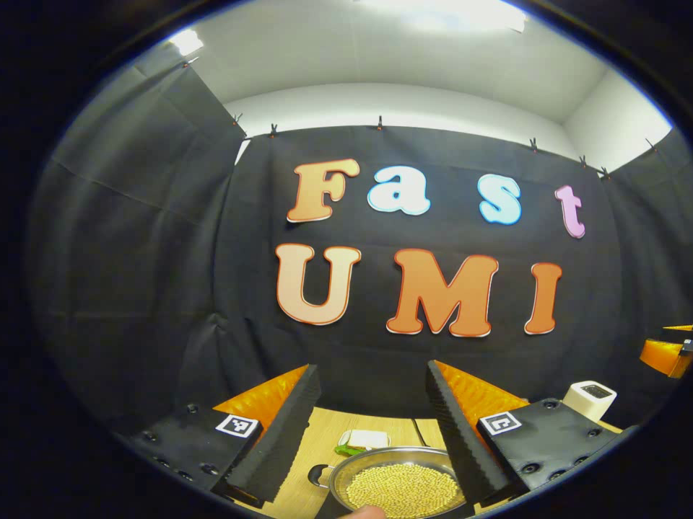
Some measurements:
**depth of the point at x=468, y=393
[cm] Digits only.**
8.8

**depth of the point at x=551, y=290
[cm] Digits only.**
52.8

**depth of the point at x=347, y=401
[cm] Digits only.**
65.3

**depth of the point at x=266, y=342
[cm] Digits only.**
76.8

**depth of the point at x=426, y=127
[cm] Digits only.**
80.4

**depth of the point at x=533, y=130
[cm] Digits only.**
92.7

